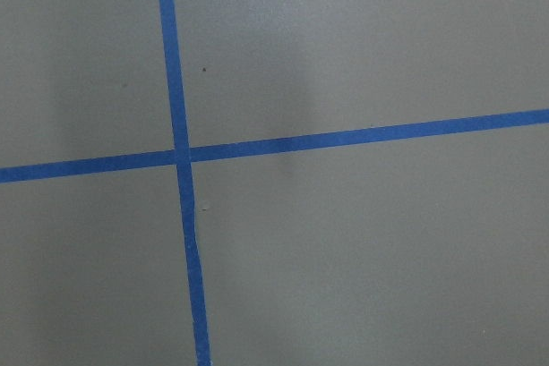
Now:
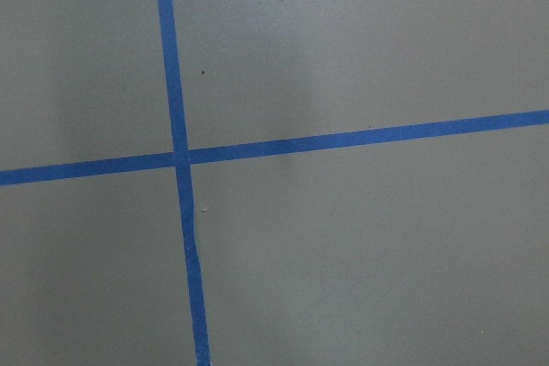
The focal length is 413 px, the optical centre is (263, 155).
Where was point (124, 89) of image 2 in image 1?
[125, 86]
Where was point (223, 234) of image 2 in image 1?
[224, 232]
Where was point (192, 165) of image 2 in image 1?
[192, 163]
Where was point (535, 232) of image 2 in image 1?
[536, 231]
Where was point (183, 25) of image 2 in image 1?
[184, 22]
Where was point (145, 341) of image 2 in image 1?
[145, 340]
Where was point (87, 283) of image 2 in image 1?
[86, 281]
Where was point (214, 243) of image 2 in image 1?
[215, 242]
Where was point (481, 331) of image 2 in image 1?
[482, 330]
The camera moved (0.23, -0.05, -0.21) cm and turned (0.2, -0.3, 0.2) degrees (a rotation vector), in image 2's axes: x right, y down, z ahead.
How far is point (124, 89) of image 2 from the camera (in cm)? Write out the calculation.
In image 1: (125, 86)
Lens distortion: small
With the camera's turn undone = (125, 86) rotated by (-0.2, 0.3, -0.2) degrees = (127, 88)
Parallax in x = 127 − 124 = 3 px, too small to triangulate
Depth by eye ≈ 28.5 cm
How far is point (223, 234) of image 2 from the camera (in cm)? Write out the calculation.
In image 1: (224, 232)
Lens distortion: small
With the camera's turn undone = (224, 232) rotated by (-0.2, 0.3, -0.2) degrees = (226, 234)
Parallax in x = 226 − 223 = 3 px, too small to triangulate
Depth by eye ≈ 29.1 cm
